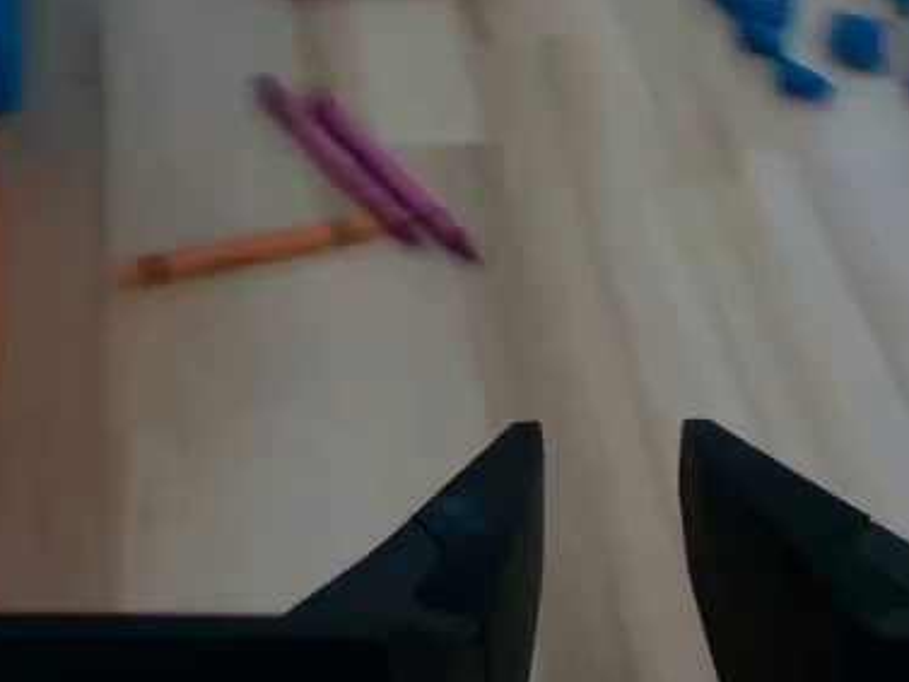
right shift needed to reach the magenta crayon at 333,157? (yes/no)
no

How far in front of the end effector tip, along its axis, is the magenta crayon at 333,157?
18.5 centimetres

